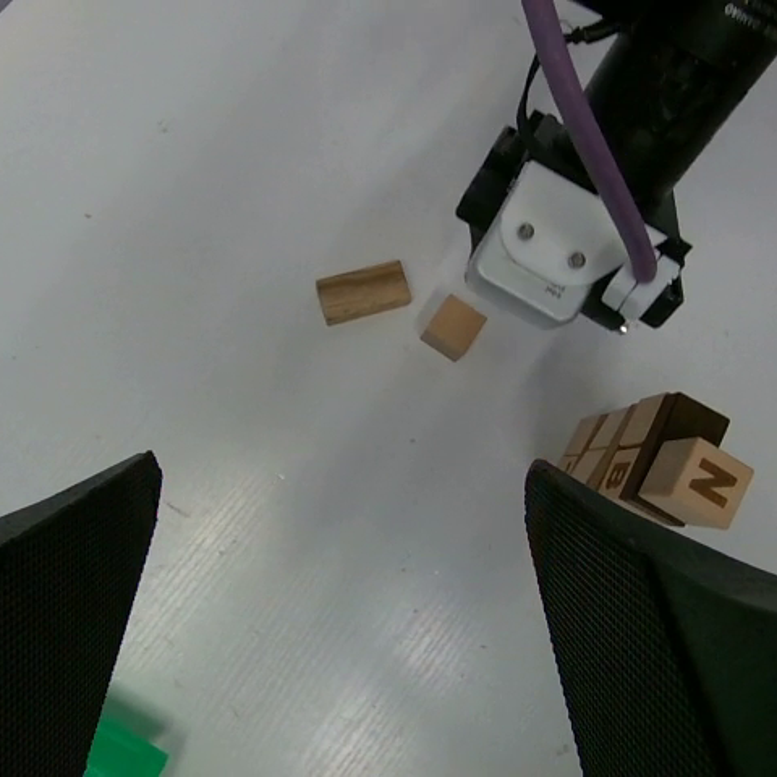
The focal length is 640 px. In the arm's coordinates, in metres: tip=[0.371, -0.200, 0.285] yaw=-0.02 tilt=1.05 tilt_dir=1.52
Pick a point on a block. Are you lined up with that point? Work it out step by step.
Block: at (371, 290)
Going straight down, the gripper lands at: (330, 486)
Offset right in the image ≈ 0.024 m
Offset up in the image ≈ 0.131 m
Image right, in the arm's axes = (cos(yaw), sin(yaw)) = (cos(-0.02), sin(-0.02)) = (1.000, -0.020)
Image up, in the arm's axes = (-sin(yaw), cos(yaw)) = (0.020, 1.000)
Move = offset right × image right + offset up × image up = 0.024 × (1.000, -0.020) + 0.131 × (0.020, 1.000) = (0.027, 0.131) m
Target = tip + move = (0.371, -0.200) + (0.027, 0.131) = (0.398, -0.069) m
Distance to move = √(0.027² + 0.131²) = 0.134 m
Lined up (within 0.02 m)? 0.134 ≥ 0.02, so no
